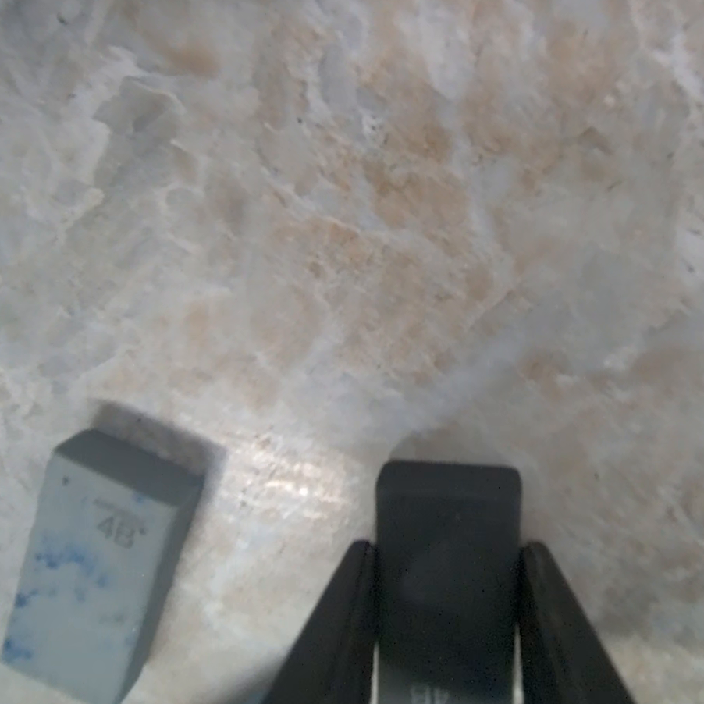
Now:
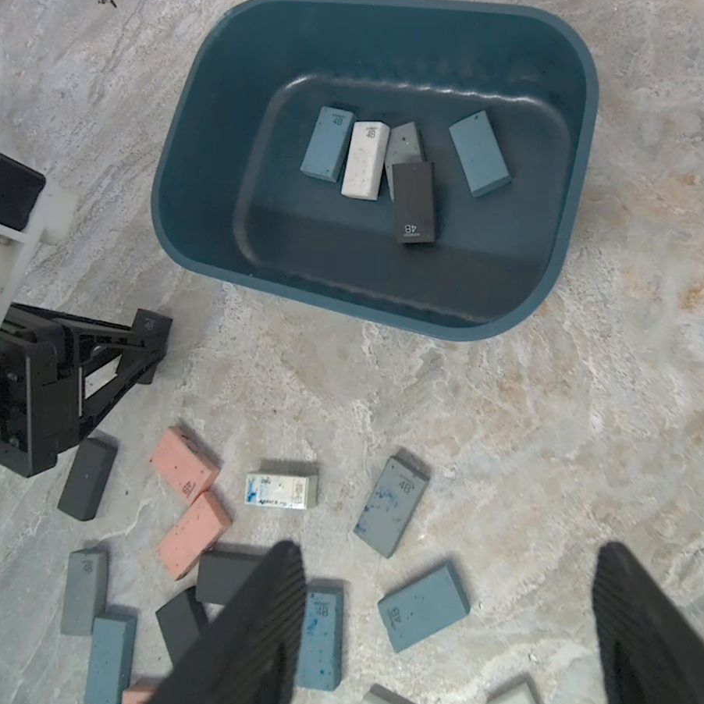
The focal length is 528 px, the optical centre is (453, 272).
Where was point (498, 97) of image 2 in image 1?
out of view
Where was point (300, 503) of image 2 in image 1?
out of view
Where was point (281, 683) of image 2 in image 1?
on the gripper
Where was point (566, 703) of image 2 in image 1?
out of view
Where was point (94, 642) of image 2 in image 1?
out of view
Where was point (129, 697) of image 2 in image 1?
out of view
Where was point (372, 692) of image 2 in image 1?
out of view
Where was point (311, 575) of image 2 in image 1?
out of view
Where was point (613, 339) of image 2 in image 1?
out of view
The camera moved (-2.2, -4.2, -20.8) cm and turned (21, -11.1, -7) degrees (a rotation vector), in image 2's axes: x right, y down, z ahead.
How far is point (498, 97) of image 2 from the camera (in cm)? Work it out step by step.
In image 1: out of view, so can't triangulate
Estimated depth ~ 32.9 cm
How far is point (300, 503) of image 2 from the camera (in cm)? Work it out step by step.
In image 1: out of view, so can't triangulate
Estimated depth ~ 30.2 cm
